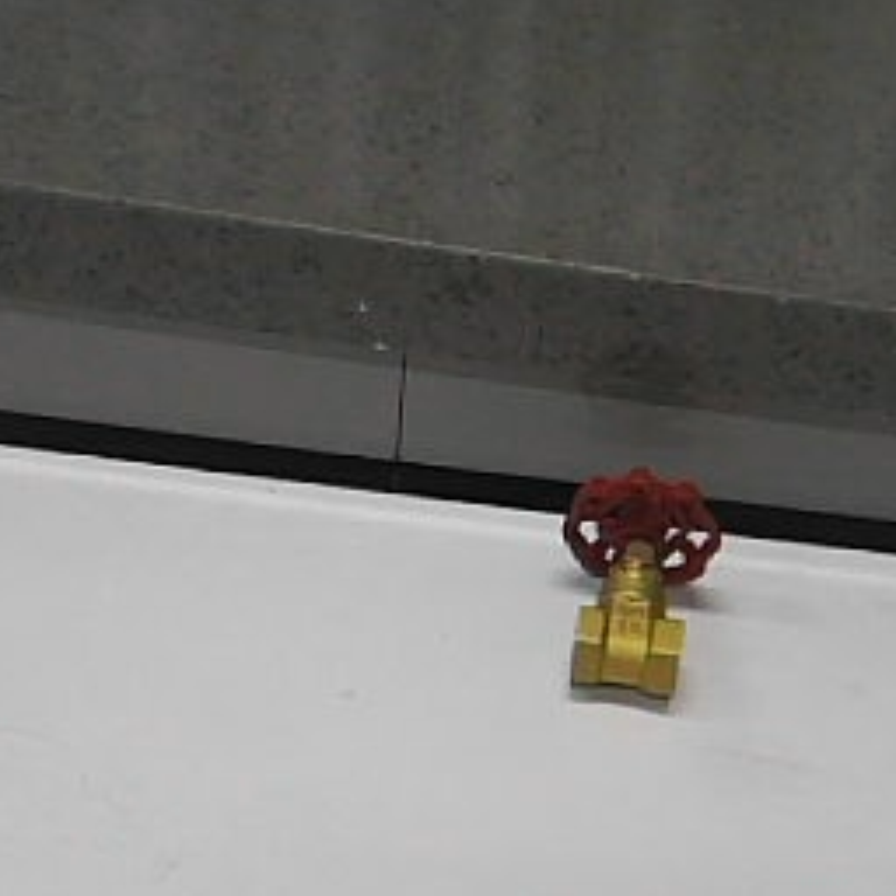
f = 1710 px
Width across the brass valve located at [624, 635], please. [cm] 3.1
